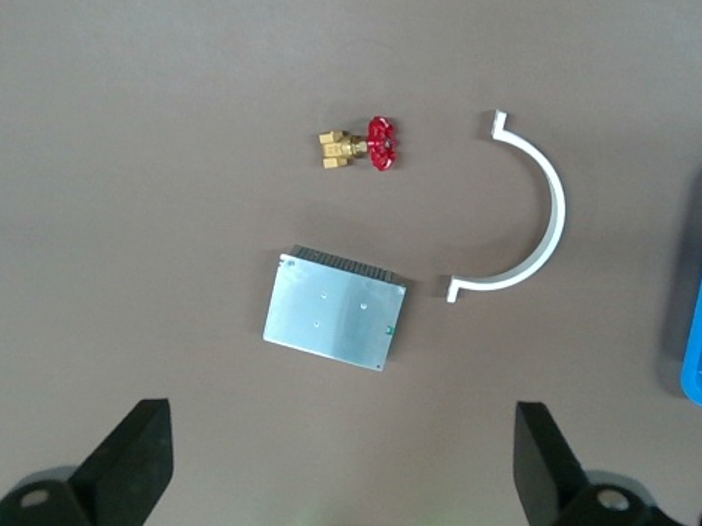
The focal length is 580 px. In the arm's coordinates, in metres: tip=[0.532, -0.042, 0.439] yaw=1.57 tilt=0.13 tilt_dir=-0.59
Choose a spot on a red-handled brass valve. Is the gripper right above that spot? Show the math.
Red-handled brass valve: pixel (338, 146)
Where the gripper would land: (400, 189)
Gap right in the image ≈ -0.058 m
Gap up in the image ≈ 0.047 m
Image right, in the arm's axes = (cos(yaw), sin(yaw)) = (cos(1.57), sin(1.57)) = (0.001, 1.000)
Image up, in the arm's axes = (-sin(yaw), cos(yaw)) = (-1.000, 0.001)
Move = gap right × image right + gap up × image up = -0.058 × (0.001, 1.000) + 0.047 × (-1.000, 0.001) = (-0.047, -0.058) m
New position = tip + move = (0.532, -0.042) + (-0.047, -0.058) = (0.485, -0.100) m
Length of the move = √((-0.047)² + (-0.058)²) = 0.075 m
Lined up (within 0.02 m)? 0.075 ≥ 0.02, so no
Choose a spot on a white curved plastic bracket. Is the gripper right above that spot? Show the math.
White curved plastic bracket: pixel (529, 266)
Where the gripper would land: (400, 189)
Gap right in the image ≈ 0.129 m
Gap up in the image ≈ -0.076 m
Image right, in the arm's axes = (cos(yaw), sin(yaw)) = (cos(1.57), sin(1.57)) = (0.001, 1.000)
Image up, in the arm's axes = (-sin(yaw), cos(yaw)) = (-1.000, 0.001)
Move = gap right × image right + gap up × image up = 0.129 × (0.001, 1.000) + (-0.076) × (-1.000, 0.001) = (0.076, 0.129) m
New position = tip + move = (0.532, -0.042) + (0.076, 0.129) = (0.608, 0.087) m
Length of the move = √(0.076² + 0.129²) = 0.150 m
Lined up (within 0.02 m)? 0.150 ≥ 0.02, so no
